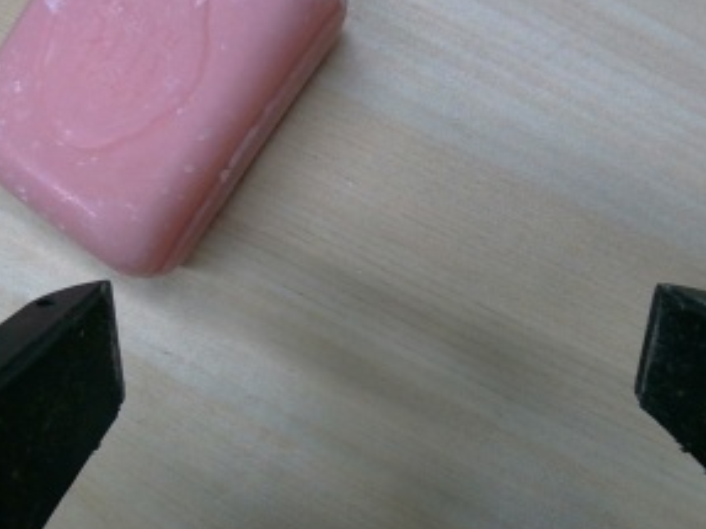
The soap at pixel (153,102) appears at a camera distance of 0.103 m.
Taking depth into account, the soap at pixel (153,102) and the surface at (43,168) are 0.026 m apart.
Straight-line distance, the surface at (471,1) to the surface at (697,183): 0.067 m.
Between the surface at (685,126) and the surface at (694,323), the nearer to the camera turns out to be the surface at (694,323).
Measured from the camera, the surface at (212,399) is 0.132 m away.
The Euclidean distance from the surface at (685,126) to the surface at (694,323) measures 0.067 m.
